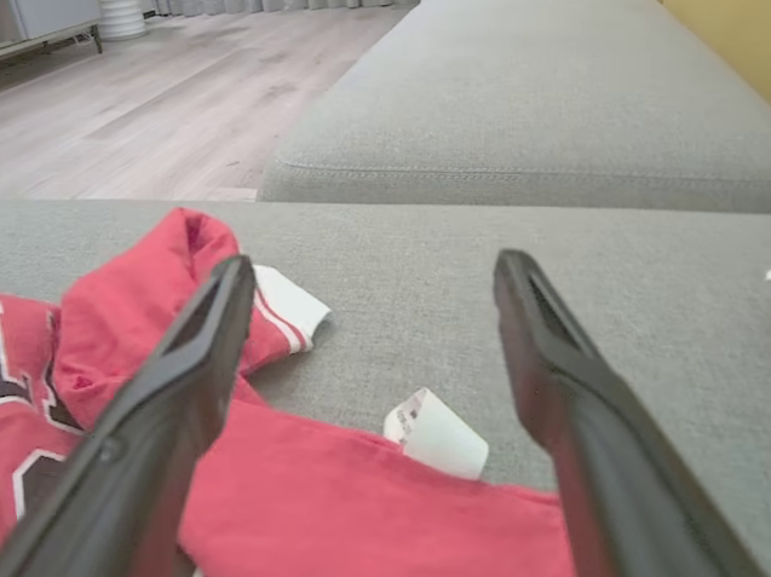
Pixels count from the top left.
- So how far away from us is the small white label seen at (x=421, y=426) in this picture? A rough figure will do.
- Estimated at 20cm.
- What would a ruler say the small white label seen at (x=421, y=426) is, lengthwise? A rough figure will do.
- 4cm.
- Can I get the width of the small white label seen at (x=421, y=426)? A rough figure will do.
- Best guess: 2cm.
